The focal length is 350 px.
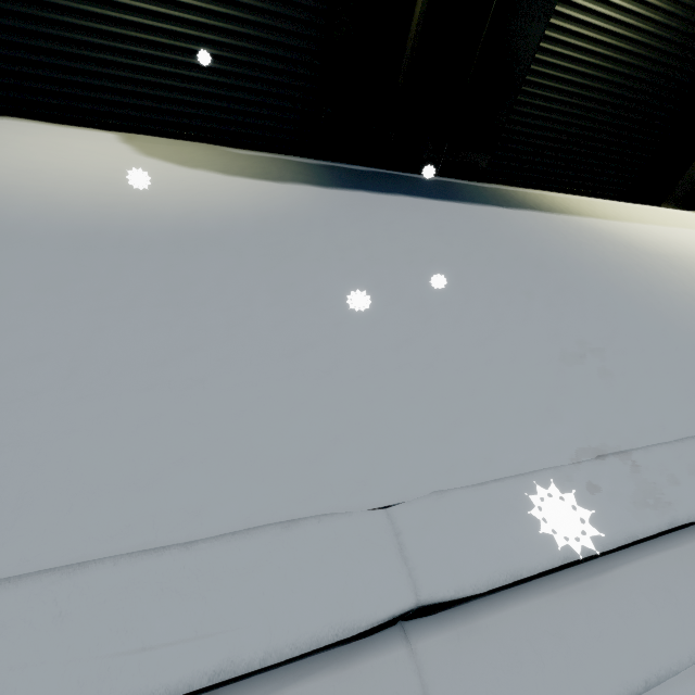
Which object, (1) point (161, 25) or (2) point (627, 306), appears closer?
(2) point (627, 306)

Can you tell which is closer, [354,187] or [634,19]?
[354,187]

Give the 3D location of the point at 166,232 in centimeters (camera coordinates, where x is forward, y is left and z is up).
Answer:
(268, 139, 88)

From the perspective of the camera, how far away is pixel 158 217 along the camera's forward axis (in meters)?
2.82

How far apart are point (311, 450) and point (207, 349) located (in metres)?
0.80

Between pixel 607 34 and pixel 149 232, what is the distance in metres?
7.52

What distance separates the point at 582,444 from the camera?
6.04ft

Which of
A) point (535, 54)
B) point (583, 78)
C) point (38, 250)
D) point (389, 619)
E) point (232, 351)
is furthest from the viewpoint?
point (583, 78)

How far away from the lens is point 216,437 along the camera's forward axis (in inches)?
57.8

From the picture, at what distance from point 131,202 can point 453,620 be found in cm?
356

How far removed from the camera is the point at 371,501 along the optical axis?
4.60ft

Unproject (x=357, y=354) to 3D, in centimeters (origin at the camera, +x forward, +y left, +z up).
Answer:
(203, -6, -4)

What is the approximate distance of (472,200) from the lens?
5062 millimetres

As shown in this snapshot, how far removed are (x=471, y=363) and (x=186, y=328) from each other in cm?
171

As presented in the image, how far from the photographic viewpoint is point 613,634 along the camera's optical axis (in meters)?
1.37

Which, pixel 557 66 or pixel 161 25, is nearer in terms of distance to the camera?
pixel 161 25

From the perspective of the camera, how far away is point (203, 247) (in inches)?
103

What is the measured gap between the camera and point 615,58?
227 inches

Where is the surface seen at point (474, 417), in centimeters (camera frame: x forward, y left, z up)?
(185, -67, -37)

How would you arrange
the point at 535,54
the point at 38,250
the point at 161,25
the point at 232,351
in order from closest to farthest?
the point at 232,351 < the point at 38,250 < the point at 161,25 < the point at 535,54

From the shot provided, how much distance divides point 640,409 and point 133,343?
2.95 metres

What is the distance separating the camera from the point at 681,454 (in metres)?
1.87

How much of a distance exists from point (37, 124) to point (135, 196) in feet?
7.25
